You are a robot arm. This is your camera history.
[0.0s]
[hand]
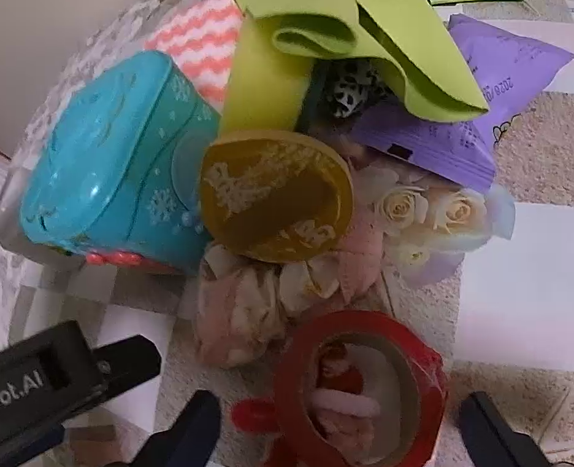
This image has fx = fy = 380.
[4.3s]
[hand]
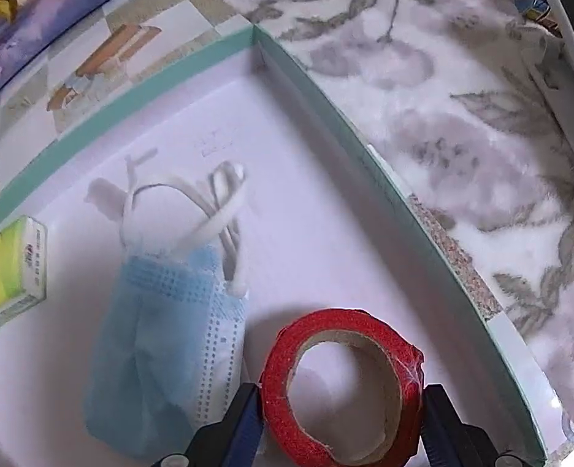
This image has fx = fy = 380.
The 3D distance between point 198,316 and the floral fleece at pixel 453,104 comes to 157 mm.
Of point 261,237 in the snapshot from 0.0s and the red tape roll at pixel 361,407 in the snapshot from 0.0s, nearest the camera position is the red tape roll at pixel 361,407 in the snapshot from 0.0s.
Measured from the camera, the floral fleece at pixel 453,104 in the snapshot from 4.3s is 173 mm away.
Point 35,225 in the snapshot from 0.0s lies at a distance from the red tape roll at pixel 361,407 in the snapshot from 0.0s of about 142 mm.
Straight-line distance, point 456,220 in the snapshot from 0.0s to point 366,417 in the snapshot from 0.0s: 81 mm.
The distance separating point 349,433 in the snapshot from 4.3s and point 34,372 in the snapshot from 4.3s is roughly 169 mm.
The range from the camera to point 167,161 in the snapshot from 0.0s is 137 mm.
